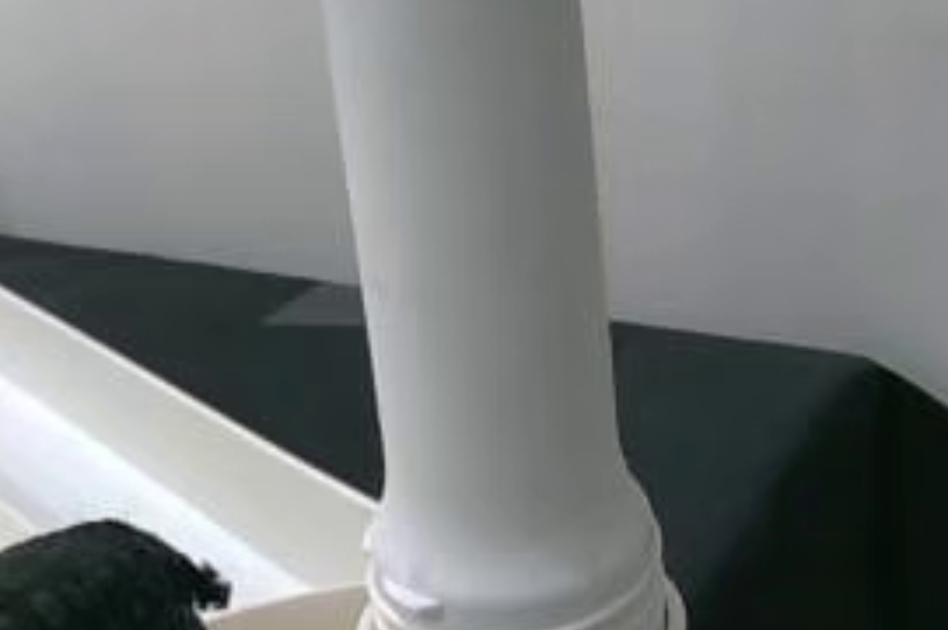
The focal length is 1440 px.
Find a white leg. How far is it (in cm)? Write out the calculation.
Pixel: (515, 544)
Endpoints: (348, 163), (590, 132)
Apparent size = sqrt((590 - 348)**2 + (163 - 132)**2) = 244 px
True size ~ 3.8 cm
Depth = focal length * true size / apparent size = 1440 * 3.8 / 244 = 22.4 cm
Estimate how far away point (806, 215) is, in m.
0.433
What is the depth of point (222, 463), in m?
0.343
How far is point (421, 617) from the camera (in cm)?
23.8
